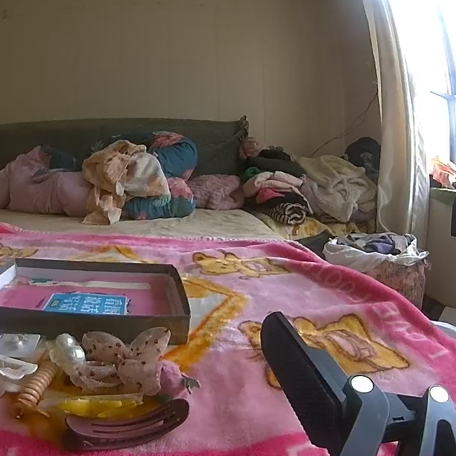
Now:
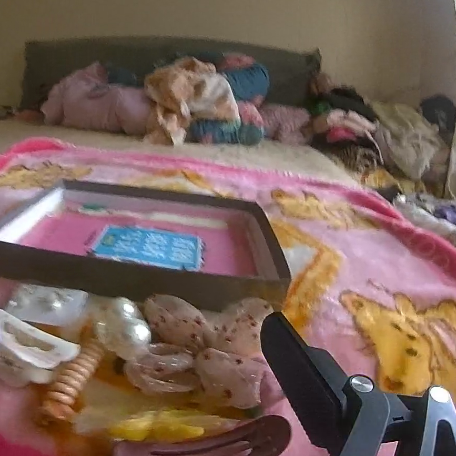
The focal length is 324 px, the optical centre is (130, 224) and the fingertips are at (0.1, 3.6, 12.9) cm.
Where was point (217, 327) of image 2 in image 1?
[132, 349]
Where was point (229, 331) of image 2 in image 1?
[140, 349]
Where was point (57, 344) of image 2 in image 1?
[23, 365]
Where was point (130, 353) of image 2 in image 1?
[72, 366]
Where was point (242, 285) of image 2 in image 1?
[153, 321]
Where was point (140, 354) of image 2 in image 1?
[79, 366]
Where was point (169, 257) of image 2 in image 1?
[102, 312]
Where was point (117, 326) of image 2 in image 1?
[62, 351]
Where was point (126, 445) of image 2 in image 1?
[74, 417]
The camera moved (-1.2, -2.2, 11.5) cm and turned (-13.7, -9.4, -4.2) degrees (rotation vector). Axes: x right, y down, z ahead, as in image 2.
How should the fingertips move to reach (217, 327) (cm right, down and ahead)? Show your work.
Same point in image 1: (132, 349)
Lens distortion: small
With the camera's turn undone = (132, 349) rotated by (13.7, 9.4, 4.2) degrees = (178, 269)
Parallax in y = 269 - 327 = -58 px
Pixels from centre = 269 - 224 = 45 px
Depth = (focal length * move down - pixels from centre * move ahead) / parallax = (324 * (-2.2) - 45 * 11.5) / (-58) = (-712.8 - 517.5) / (-58) = -1230.3 / (-58) = 21.2 cm
Right of the camera: about 6.1 cm
Down from the camera: about 7.2 cm
Offset = (right, down, depth) - fingertips = (6.1, 7.2, 21.2) - (0.1, 3.6, 12.9) = (6.0, 3.6, 8.3) cm
Would the fingertips close on that exact spot? no
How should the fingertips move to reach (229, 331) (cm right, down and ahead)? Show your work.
Same point in image 1: (140, 349)
Lens distortion: significant, but it mostly cancels in the depth
With the camera's turn undone = (140, 349) rotated by (13.7, 9.4, 4.2) degrees = (186, 270)
Parallax in y = 270 - 331 = -61 px
Pixels from centre = 270 - 224 = 46 px
Depth = (focal length * move down - pixels from centre * move ahead) / parallax = (324 * (-2.2) - 46 * 11.5) / (-61) = (-712.8 - 529) / (-61) = -1241.8 / (-61) = 20.4 cm
Right of the camera: about 6.7 cm
Down from the camera: about 7.2 cm
Offset = (right, down, depth) - fingertips = (6.7, 7.2, 20.4) - (0.1, 3.6, 12.9) = (6.6, 3.6, 7.5) cm
Would the fingertips close on that exact spot? no
